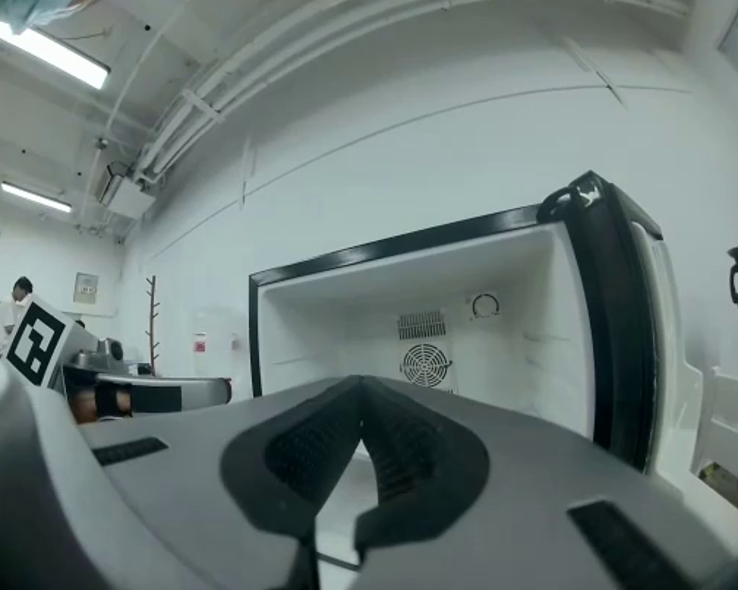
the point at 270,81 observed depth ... 98.9 cm
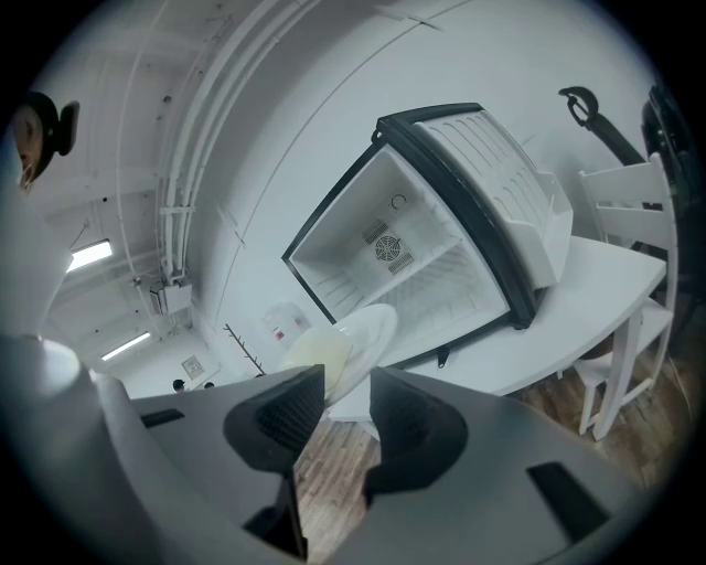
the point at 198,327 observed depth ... 359.0 cm
